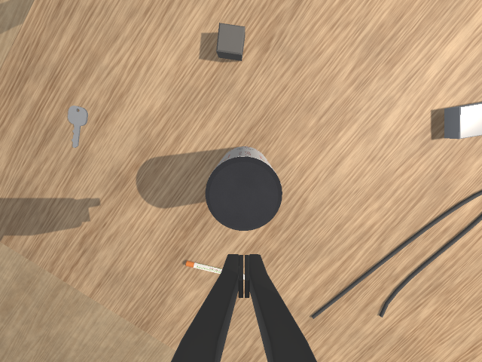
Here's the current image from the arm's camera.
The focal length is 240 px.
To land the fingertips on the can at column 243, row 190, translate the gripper 0.000 m left, 0.015 m up and 0.086 m forward.
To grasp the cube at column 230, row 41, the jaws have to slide left.
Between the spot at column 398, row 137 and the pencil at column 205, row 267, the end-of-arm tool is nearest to the pencil at column 205, row 267.
